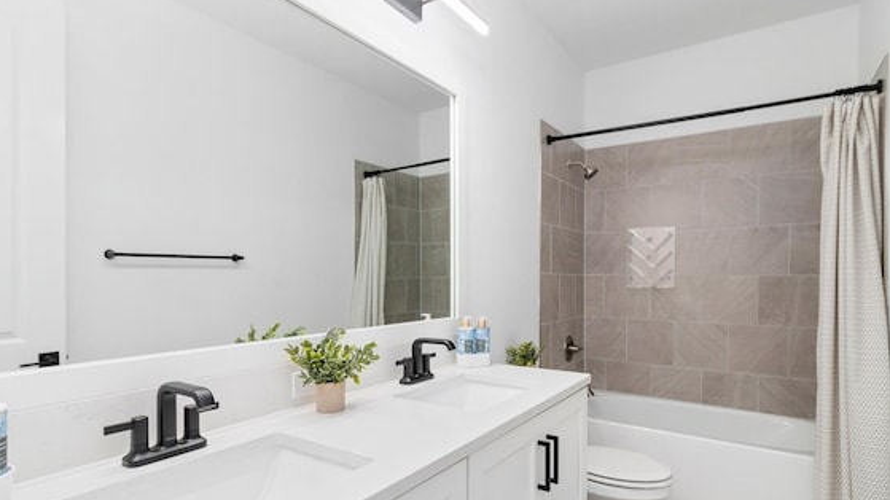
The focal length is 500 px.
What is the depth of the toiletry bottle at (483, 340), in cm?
186.1
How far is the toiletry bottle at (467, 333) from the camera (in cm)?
184.7
